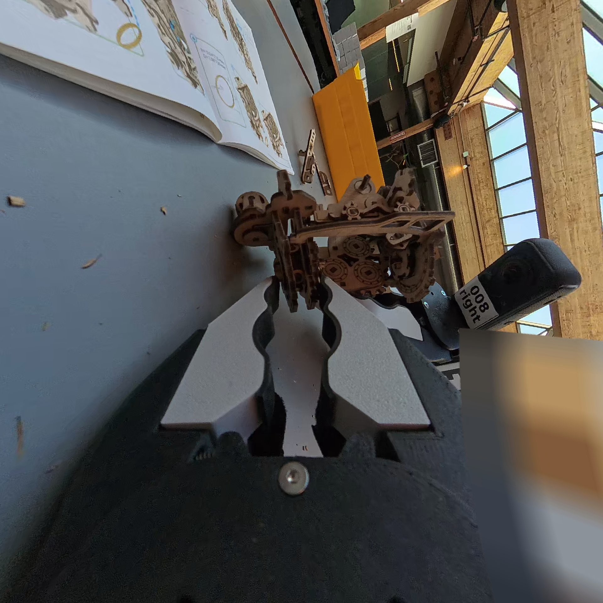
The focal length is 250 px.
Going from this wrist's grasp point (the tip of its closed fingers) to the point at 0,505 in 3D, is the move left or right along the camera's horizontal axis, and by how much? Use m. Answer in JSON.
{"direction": "left", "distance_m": 0.061}

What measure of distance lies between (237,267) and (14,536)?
0.398 ft

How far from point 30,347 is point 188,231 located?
7.3 cm

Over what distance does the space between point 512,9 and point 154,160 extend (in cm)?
547.5

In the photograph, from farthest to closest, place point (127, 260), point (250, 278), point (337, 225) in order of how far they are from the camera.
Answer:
point (250, 278), point (337, 225), point (127, 260)

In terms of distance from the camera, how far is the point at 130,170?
96 mm

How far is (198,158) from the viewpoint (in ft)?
0.45

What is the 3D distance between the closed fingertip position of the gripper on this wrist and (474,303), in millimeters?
168

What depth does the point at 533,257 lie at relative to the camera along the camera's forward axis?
0.18 m

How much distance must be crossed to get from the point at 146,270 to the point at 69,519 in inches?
2.82

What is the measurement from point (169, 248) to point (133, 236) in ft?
0.05

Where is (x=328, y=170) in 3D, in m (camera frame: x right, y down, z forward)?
(0.056, -0.275, 0.531)

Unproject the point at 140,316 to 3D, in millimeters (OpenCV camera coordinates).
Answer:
(-56, 5, 88)

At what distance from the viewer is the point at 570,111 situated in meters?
3.21

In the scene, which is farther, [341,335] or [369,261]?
[369,261]

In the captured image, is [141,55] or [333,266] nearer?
[141,55]

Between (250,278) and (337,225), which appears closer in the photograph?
(337,225)

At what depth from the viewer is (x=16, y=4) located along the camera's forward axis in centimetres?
6.6

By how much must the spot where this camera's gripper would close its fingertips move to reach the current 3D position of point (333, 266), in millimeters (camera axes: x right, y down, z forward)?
(22, -9, 12)

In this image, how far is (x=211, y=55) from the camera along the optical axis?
15.7 cm

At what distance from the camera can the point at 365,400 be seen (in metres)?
0.07

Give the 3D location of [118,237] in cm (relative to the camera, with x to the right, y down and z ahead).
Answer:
(-6.3, -2.2, 8.7)

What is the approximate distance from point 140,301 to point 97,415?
3.7cm

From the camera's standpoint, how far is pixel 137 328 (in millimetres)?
86

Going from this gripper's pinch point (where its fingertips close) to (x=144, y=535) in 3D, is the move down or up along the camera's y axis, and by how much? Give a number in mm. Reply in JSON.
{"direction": "down", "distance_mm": 54}

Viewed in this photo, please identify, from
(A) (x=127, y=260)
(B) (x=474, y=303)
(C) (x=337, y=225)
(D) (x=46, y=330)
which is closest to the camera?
(D) (x=46, y=330)

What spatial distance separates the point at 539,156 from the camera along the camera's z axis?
3.40 metres
